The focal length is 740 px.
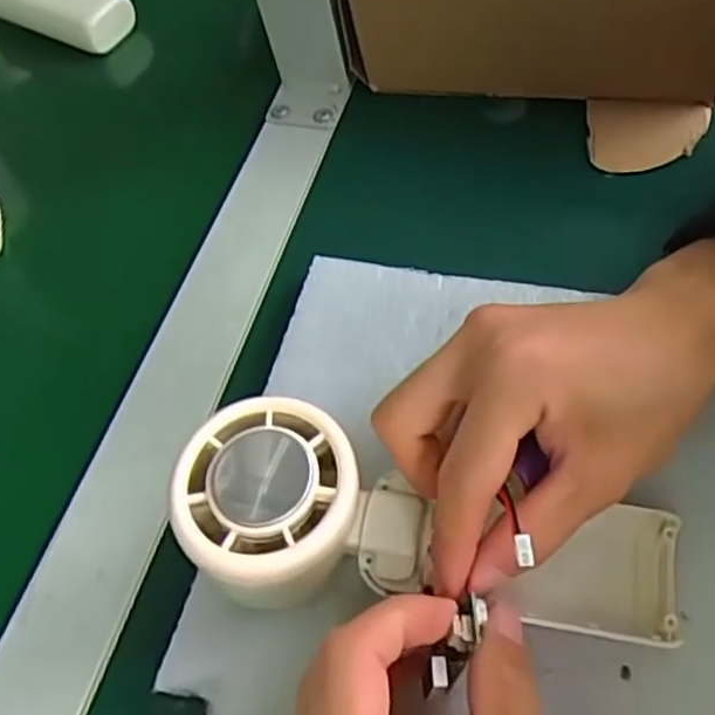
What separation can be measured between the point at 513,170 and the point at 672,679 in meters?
0.24

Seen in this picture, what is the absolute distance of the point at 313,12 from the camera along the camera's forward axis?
37.6 centimetres

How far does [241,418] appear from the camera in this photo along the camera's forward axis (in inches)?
9.81

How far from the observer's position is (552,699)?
247mm

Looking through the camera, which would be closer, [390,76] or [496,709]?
[496,709]

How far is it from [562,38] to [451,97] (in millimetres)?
73

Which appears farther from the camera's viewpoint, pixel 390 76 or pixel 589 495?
pixel 390 76

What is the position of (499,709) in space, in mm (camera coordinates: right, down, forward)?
(39, 92, 204)

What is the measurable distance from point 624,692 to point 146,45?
1.491ft

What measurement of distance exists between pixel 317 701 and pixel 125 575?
0.14 m

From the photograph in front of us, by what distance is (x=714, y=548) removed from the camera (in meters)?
0.26

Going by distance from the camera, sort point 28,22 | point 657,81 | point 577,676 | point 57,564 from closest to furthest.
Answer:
point 577,676 < point 57,564 < point 657,81 < point 28,22

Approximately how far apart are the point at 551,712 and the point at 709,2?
0.994 ft

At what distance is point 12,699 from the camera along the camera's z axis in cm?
28.8

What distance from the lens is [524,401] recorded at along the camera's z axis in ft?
0.71

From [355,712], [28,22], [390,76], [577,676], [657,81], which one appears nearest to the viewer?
[355,712]

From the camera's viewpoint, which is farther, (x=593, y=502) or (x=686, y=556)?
(x=686, y=556)

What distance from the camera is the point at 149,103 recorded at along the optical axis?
0.50 meters

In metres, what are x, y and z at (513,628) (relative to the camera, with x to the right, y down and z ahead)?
(0.048, 0.080, 0.228)

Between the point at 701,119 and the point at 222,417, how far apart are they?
28.7cm

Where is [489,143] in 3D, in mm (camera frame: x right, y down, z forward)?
(71, -114, 377)

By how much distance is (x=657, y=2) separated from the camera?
31.6 cm

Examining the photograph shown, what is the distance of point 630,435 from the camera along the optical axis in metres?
0.22
